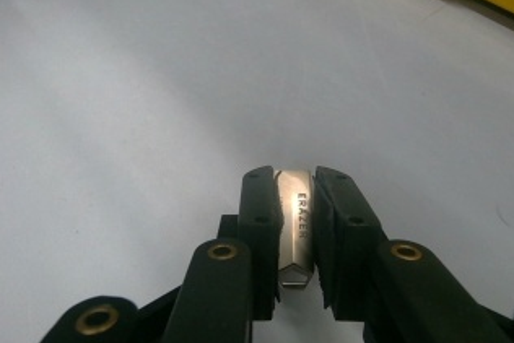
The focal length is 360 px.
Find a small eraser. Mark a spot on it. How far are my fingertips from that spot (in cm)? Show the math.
Where the fingertips would meet: pixel (294, 209), depth: about 11.2 cm
Small eraser: pixel (296, 226), depth: about 9.3 cm
Forward = object depth - fingertip depth = 9.3 - 11.2 = -1.9 cm
Right of the fingertips: about -0.1 cm
Down from the fingertips: about 0.4 cm
Straight-line distance = sqrt(forward^2 + right^2 + down^2) = sqrt((-1.9)^2 + (-0.1)^2 + 0.4^2) = 1.9 cm
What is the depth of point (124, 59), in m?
0.163
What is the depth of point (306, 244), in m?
0.091
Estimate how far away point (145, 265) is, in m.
0.112
